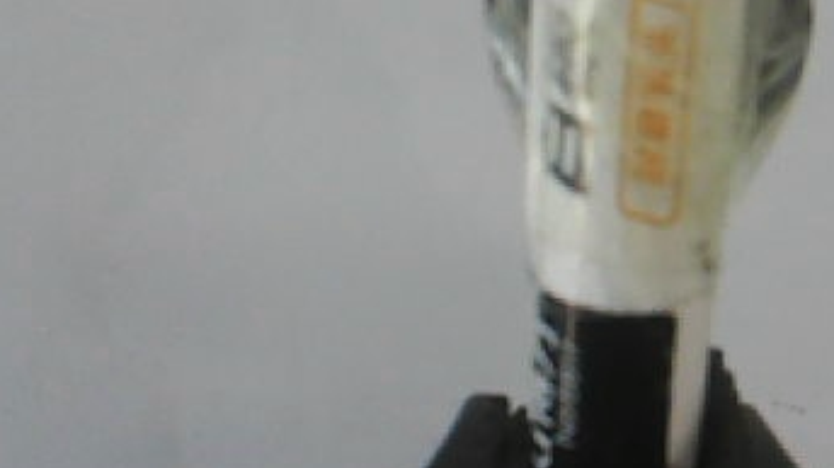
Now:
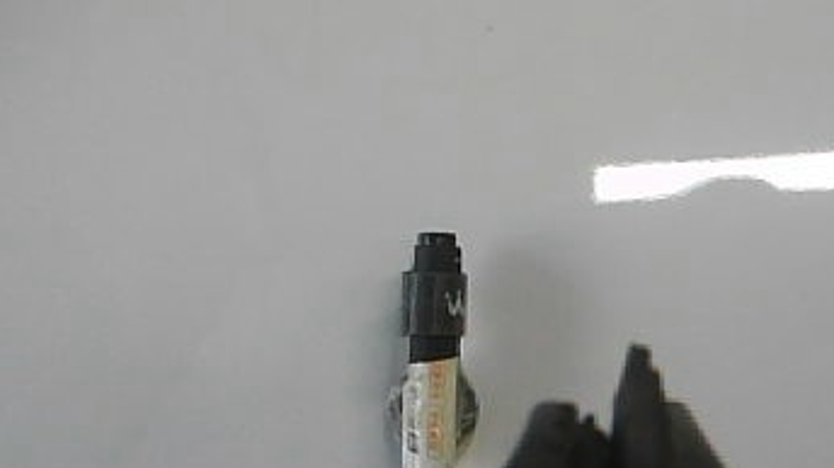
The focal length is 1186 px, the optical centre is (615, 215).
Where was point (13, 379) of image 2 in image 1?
out of view
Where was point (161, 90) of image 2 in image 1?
out of view
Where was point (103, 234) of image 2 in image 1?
out of view
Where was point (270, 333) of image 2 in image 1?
[314, 57]
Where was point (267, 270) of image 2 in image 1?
out of view
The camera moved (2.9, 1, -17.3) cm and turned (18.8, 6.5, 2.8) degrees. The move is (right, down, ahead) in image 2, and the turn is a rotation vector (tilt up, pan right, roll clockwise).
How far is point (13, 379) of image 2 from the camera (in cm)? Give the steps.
Match in image 1: out of view, so can't triangulate
Depth ~ 39.6 cm
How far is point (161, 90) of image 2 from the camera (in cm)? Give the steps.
Match in image 1: out of view, so can't triangulate
Depth ~ 40.4 cm
